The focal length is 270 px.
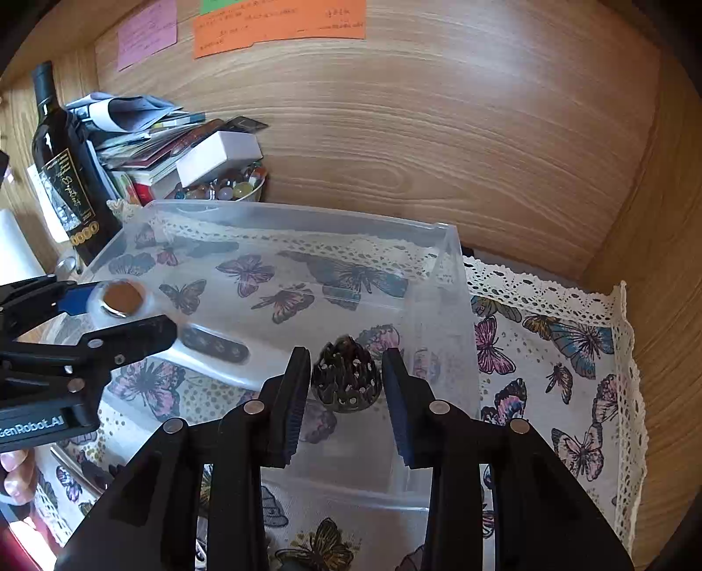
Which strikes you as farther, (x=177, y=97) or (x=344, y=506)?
(x=177, y=97)

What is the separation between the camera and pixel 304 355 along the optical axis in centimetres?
10.8

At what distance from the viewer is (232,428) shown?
6.6 cm

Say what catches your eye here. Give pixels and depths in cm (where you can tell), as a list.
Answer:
- white box [217,156]: 22.1 cm
- butterfly-print cloth [566,364]: 17.3 cm
- pink note [146,32]
- orange note [281,24]
- dark wine bottle [66,175]

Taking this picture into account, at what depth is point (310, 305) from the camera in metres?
0.21

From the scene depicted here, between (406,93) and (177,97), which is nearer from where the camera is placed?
(406,93)

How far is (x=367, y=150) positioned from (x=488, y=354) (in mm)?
223

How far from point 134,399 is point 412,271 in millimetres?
256

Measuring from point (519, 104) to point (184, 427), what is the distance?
0.31 m

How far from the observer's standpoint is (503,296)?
0.720 ft

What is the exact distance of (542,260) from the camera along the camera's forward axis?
26.6 cm

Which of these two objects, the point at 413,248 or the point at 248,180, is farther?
the point at 248,180

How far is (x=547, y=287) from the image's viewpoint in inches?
8.16

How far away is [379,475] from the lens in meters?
0.13

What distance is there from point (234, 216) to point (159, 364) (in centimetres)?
14.6

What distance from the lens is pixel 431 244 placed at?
18.4cm

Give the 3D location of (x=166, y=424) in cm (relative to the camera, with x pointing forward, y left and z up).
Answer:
(6.4, 5.5, -4.1)

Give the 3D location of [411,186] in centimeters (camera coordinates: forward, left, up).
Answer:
(26.7, -7.2, 11.2)
